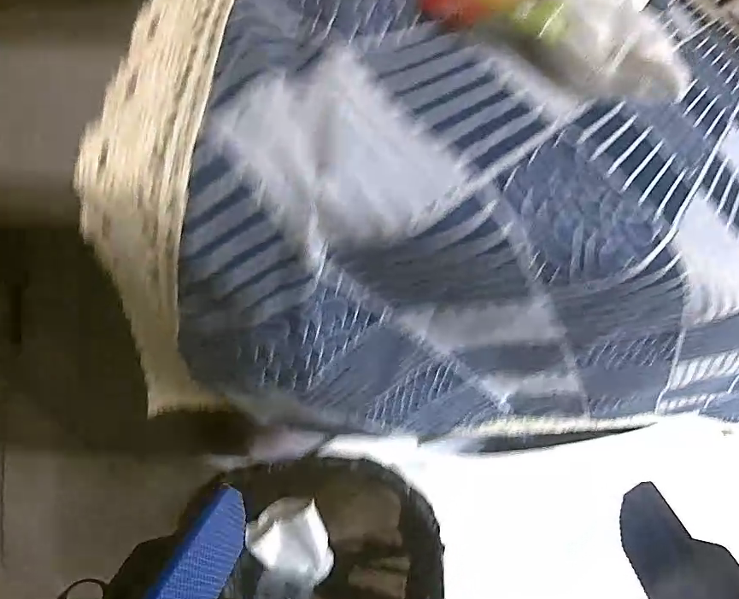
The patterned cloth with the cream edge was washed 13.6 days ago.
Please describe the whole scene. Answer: A blue, grey and white patterned cloth with a cream lacy edge fills most of the upper part of the view, with a blurry red, green and white item near the top. Below it is a dark-rimmed container with something white and crumpled inside, next to a very bright white area. A blue gripper finger and a dark one reach in from the bottom edge.
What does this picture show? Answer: It shows a blurry view of a blue and white patterned cloth with a cream edge, above a dark-rimmed container and two gripper fingers.
Distance between the point near 366,598 and pixel 651,473 please Answer: roughly 99.2 centimeters
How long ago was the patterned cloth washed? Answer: 13.6 days ago
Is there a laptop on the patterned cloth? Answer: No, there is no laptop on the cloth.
